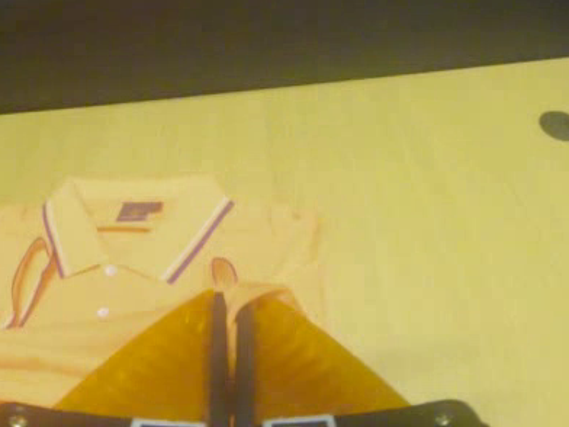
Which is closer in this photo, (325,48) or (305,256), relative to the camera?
(305,256)

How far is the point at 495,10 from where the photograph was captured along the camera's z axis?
1.465 ft

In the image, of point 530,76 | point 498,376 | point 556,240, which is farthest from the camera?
point 530,76

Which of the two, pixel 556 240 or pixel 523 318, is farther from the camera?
pixel 556 240

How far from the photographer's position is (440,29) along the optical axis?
1.531ft

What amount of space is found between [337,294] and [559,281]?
18.1 centimetres

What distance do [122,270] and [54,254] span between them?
0.217 ft

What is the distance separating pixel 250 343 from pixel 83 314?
0.254m

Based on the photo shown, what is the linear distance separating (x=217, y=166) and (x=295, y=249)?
13.7cm

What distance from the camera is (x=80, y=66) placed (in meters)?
0.465

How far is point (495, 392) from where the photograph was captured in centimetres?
27.5

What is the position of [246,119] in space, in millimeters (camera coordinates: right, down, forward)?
(-41, -115, 493)

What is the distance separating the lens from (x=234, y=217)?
1.308ft

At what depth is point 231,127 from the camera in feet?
1.597

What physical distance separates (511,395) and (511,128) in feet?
1.026

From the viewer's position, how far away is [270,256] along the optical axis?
36.5 cm

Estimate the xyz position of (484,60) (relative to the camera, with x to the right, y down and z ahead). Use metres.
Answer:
(0.256, -0.199, 0.513)

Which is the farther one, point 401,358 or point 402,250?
point 402,250

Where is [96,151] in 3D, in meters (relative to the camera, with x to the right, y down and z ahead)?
(-0.202, -0.070, 0.467)

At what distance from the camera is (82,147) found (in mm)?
472

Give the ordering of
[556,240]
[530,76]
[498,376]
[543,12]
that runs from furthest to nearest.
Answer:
[530,76] > [543,12] > [556,240] > [498,376]

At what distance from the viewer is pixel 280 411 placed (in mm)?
93

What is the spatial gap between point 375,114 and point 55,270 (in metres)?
0.362
